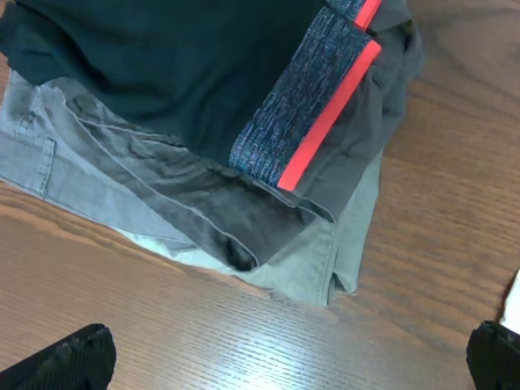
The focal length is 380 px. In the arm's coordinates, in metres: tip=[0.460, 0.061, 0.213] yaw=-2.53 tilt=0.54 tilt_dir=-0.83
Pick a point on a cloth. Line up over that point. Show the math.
Cloth: at (247, 93)
Spot straight below the gripper: (310, 275)
Error right in the picture ≈ -0.038 m
Error up in the picture ≈ 0.116 m
Picture right, in the arm's axes = (cos(yaw), sin(yaw)) = (cos(-2.53), sin(-2.53)) = (-0.819, -0.574)
Picture up, in the arm's axes = (-sin(yaw), cos(yaw)) = (0.574, -0.819)
Move = error right * picture right + error up * picture up = -0.038 * (-0.819, -0.574) + 0.116 * (0.574, -0.819) = (0.098, -0.073) m
Goal = tip + move = (0.460, 0.061) + (0.098, -0.073) = (0.558, -0.012) m
Distance to move = sqrt(0.098^2 + (-0.073)^2) = 0.122 m
Lined up to begin with (within 0.02 m)? 0.122 >= 0.02, so no
